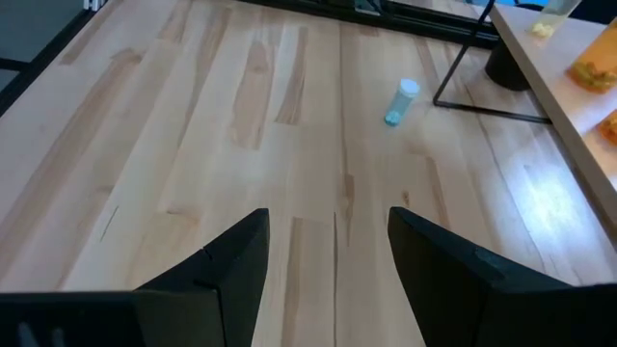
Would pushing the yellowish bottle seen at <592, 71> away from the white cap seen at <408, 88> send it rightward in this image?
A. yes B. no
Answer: A
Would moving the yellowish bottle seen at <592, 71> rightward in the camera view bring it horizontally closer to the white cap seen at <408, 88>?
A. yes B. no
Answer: B
